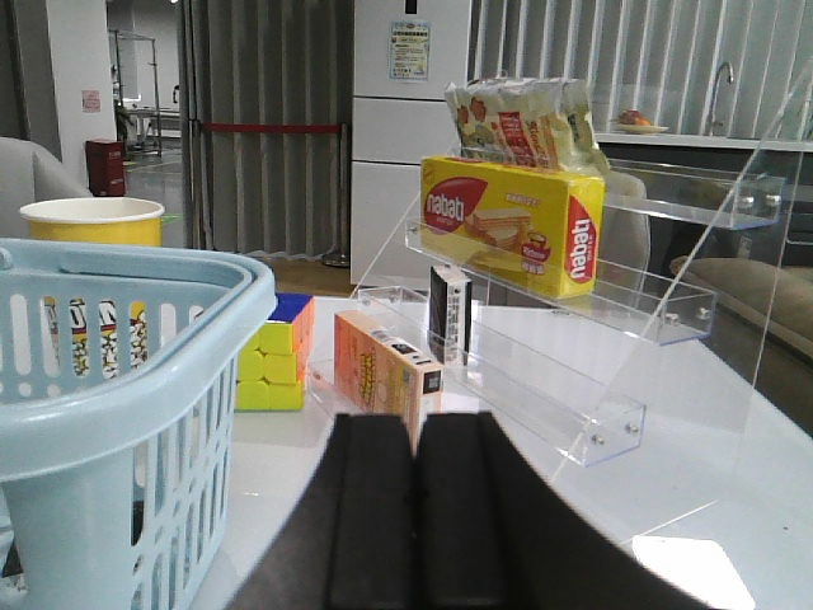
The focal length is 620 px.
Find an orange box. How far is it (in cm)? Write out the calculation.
Location: (524, 225)
Edges: (501, 277), (515, 167)
Size in pixels = √((515 − 501)² + (277 − 167)²) = 111 px
Physical size ≈ 9.1 cm
Distance = focal length × physical size / size in pixels = 620 × 9.1 / 111 = 50.8 cm
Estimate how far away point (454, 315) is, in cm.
50.8
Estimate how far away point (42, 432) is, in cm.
19.1
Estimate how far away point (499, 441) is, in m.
0.101
